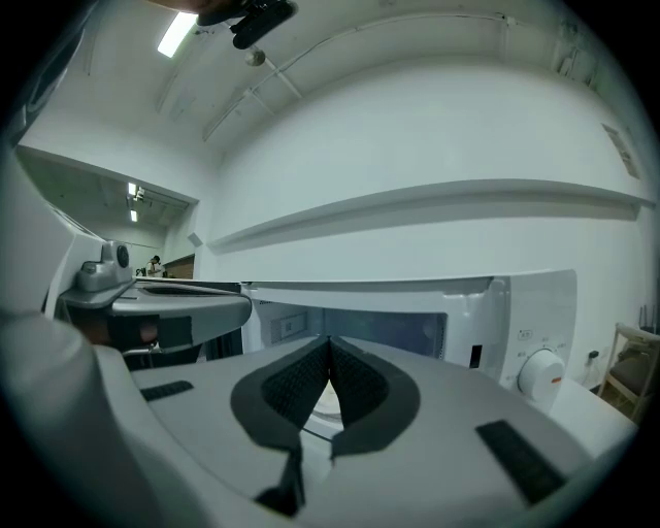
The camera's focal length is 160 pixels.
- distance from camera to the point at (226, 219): 154.7 centimetres.
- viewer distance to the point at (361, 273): 93.2 centimetres.
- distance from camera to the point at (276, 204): 114.9 centimetres.
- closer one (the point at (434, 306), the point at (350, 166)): The point at (434, 306).
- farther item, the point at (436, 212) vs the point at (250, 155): The point at (250, 155).
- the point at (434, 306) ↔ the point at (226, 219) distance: 198.8 centimetres.
